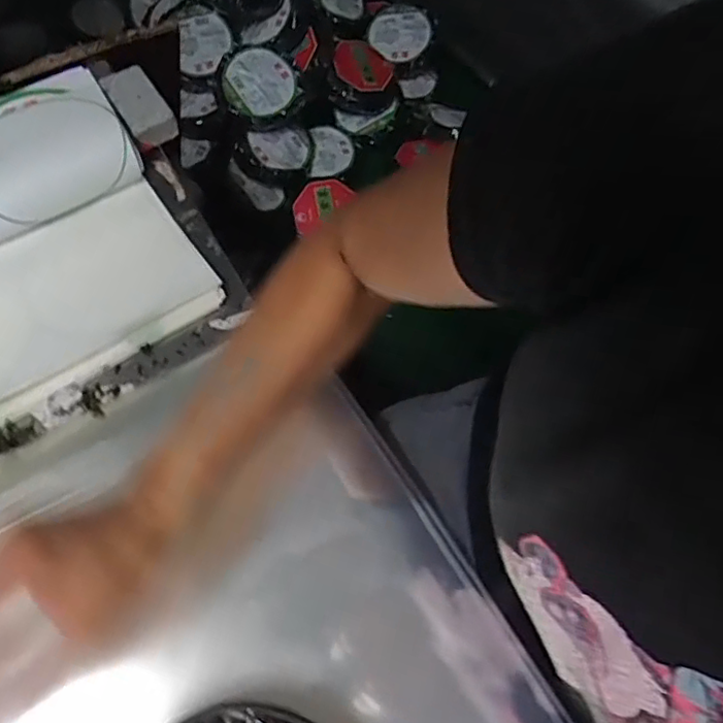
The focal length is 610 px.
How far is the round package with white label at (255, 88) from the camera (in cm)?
127.9
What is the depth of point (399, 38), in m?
1.463
